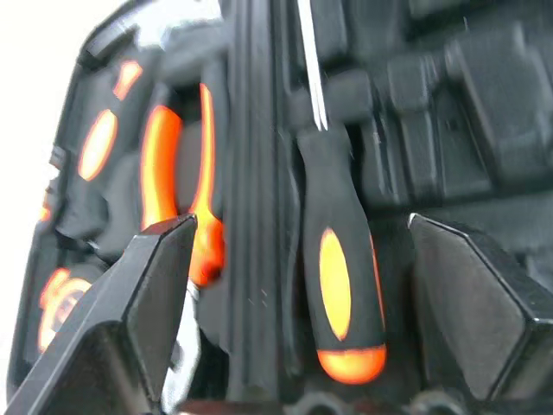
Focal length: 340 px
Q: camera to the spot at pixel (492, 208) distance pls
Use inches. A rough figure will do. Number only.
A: 4
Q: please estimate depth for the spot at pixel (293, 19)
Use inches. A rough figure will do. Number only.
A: 6
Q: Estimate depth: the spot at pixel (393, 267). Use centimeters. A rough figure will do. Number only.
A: 11
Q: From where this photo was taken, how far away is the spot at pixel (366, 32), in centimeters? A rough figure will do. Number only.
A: 14
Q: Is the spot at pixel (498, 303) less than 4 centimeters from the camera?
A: no
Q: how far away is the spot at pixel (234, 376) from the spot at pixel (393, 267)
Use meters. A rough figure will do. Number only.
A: 0.06
